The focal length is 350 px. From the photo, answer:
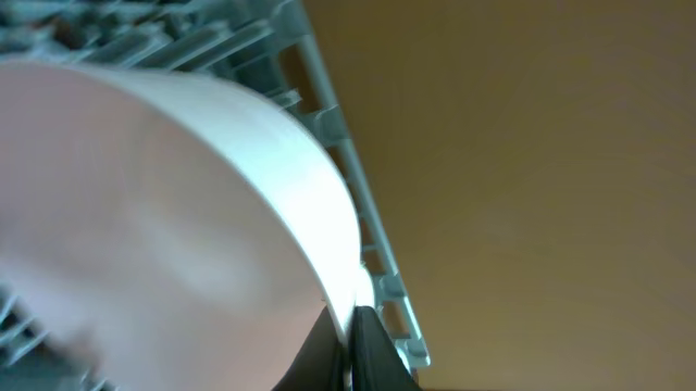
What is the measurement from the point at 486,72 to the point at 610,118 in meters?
0.12

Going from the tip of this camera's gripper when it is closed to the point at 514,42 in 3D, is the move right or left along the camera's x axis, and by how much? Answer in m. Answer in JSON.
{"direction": "right", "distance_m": 0.148}

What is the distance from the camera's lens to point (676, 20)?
27.3cm

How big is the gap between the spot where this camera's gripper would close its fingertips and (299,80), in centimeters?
27.5

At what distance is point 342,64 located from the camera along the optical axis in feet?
1.12

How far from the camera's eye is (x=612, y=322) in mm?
437

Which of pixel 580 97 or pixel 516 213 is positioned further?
pixel 516 213

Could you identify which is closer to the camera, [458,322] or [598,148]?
[598,148]

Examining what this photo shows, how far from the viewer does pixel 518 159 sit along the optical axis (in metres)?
0.36

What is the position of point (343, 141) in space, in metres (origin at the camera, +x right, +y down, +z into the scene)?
(-0.002, -0.051, 0.338)

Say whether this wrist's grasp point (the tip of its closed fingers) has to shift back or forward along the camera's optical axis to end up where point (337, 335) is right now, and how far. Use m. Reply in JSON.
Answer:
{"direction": "back", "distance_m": 0.020}

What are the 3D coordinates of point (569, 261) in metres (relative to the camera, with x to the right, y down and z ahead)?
(0.264, 0.078, 0.413)

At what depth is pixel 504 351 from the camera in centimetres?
50.4

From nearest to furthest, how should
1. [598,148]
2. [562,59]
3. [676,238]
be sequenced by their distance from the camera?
[562,59]
[598,148]
[676,238]

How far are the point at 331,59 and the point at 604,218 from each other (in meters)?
0.33

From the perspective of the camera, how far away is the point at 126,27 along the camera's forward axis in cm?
23.5

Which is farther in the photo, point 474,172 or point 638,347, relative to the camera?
point 638,347

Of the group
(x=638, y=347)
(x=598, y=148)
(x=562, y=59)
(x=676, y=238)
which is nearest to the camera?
(x=562, y=59)

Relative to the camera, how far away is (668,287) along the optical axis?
15.29 inches

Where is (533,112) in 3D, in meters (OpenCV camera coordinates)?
(0.176, -0.077, 0.329)

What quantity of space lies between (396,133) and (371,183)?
0.07 metres

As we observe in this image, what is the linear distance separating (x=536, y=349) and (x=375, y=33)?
468 millimetres

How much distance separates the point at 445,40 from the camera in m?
0.32

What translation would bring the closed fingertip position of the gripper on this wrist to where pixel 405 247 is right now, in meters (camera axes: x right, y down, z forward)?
(0.076, 0.031, 0.352)

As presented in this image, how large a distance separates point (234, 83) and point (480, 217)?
0.30m

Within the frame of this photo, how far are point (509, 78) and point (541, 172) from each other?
0.11 metres

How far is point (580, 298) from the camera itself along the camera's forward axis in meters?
0.43
